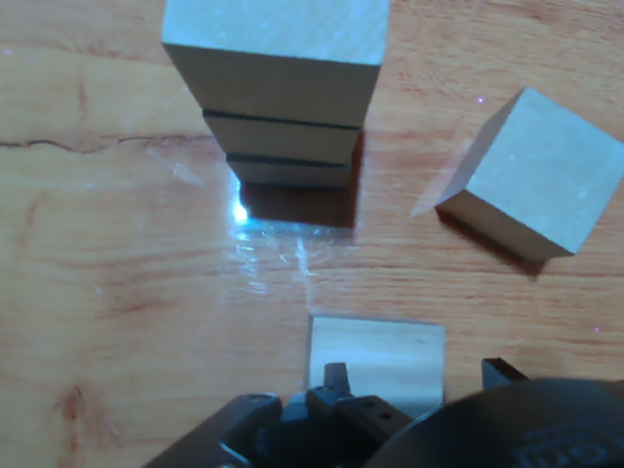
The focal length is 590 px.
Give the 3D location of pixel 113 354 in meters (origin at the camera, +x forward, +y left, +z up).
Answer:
(0.319, 0.107, -0.065)

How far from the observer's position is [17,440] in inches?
12.34

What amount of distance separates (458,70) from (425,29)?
30 millimetres

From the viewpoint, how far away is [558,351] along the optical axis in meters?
0.324

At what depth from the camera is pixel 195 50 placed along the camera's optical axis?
0.154 meters

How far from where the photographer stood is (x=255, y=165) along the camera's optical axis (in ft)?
0.919

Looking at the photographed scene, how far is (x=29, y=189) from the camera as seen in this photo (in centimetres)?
32.6

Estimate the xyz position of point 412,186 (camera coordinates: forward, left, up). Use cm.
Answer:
(33.1, -5.7, 2.7)

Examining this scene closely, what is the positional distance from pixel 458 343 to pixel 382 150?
0.116 metres

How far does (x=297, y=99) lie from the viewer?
0.185m

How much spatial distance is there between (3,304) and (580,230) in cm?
29.6

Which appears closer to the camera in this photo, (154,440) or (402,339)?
(402,339)

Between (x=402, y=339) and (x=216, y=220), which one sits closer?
(x=402, y=339)

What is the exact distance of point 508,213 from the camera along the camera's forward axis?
26.9cm

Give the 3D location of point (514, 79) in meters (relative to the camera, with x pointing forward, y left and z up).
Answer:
(0.337, -0.116, 0.088)

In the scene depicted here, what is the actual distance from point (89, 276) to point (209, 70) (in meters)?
0.193

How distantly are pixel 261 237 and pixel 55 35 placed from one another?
163 mm

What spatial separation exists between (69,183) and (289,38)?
0.217 m

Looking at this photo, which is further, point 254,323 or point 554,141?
point 254,323

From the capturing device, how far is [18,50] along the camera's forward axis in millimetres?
333

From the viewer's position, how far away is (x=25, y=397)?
316mm
